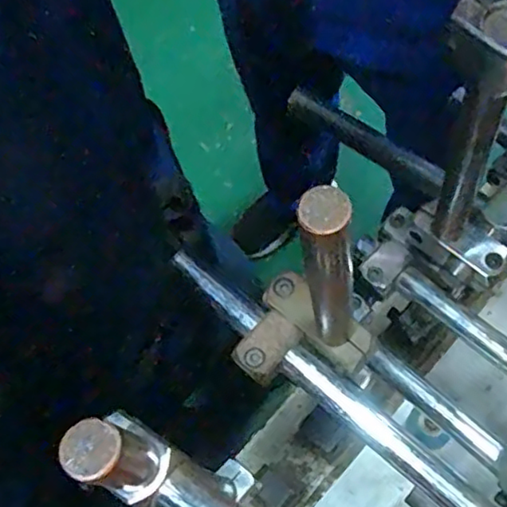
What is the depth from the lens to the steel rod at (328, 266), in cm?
34.5
